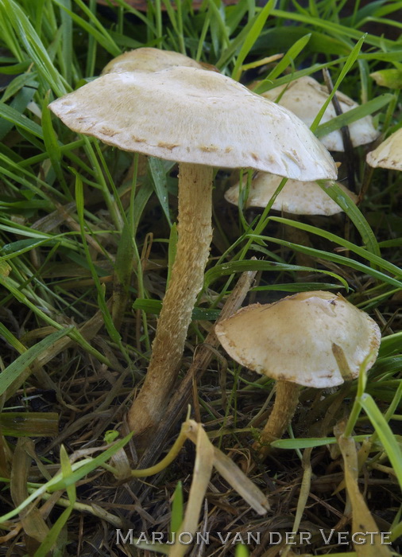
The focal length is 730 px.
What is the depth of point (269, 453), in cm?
16.4
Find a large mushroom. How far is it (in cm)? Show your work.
Location: (199, 146)
Endpoints: (154, 423), (199, 70)
Size in pixels = sqrt((199 - 154)**2 + (423 - 70)**2) = 356 px
Actual size ~ 6.8 cm
Depth = focal length * actual size / size in pixels = 730 * 6.8 / 356 = 13.9 cm
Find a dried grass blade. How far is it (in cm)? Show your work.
Location: (360, 503)
Endpoints: (339, 426), (373, 555)
Size in pixels = sqrt((373 - 339)**2 + (555 - 426)**2) = 133 px
Actual size ~ 2.4 cm
Depth = focal length * actual size / size in pixels = 730 * 2.4 / 133 = 13.2 cm
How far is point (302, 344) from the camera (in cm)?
14.0
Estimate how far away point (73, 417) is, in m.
0.177
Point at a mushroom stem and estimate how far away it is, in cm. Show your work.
Location: (178, 296)
Endpoints: (140, 434), (206, 167)
Size in pixels = sqrt((206 - 140)**2 + (434 - 167)**2) = 275 px
Actual size ~ 6.3 cm
Depth = focal length * actual size / size in pixels = 730 * 6.3 / 275 = 16.7 cm
